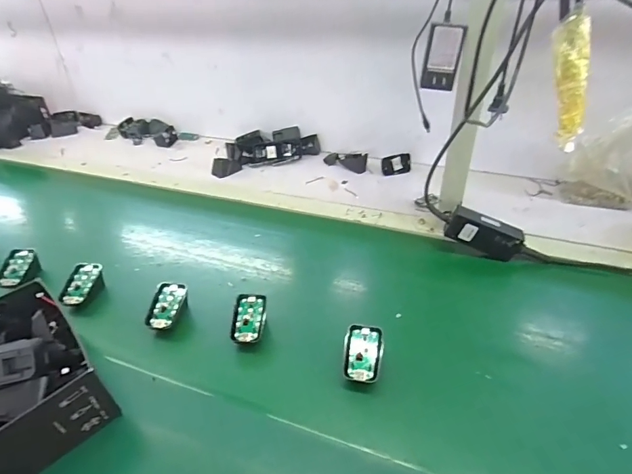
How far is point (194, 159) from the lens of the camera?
1.02 metres

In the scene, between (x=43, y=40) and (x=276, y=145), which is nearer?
(x=276, y=145)

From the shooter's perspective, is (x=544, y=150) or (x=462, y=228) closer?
(x=462, y=228)

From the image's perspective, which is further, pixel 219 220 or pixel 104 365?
pixel 219 220

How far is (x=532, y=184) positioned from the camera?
0.84 meters

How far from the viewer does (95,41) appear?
1116 millimetres

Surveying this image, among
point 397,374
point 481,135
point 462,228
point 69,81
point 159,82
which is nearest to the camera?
point 462,228

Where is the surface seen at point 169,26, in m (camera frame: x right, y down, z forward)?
(-0.380, -0.543, 1.036)

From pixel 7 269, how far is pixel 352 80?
77.6 cm

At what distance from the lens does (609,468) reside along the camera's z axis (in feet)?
2.46

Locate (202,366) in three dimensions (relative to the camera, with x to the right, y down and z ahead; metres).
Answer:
(-0.153, 0.174, 0.538)

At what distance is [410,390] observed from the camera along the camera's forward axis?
76.4 centimetres

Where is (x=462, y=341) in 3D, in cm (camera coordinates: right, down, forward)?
(26.0, 18.5, 70.9)

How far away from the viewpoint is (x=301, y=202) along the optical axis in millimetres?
810

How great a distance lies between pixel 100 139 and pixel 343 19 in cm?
76.1

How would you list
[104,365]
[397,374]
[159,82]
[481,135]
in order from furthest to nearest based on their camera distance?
1. [159,82]
2. [481,135]
3. [397,374]
4. [104,365]

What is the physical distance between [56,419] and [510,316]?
644 millimetres

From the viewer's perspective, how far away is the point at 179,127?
114.2 centimetres

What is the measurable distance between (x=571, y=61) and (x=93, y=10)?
1.24 m

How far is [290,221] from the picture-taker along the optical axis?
0.78 meters

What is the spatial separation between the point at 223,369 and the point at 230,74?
80.6 cm

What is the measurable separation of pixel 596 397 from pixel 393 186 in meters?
0.55

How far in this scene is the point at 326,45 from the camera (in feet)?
3.09
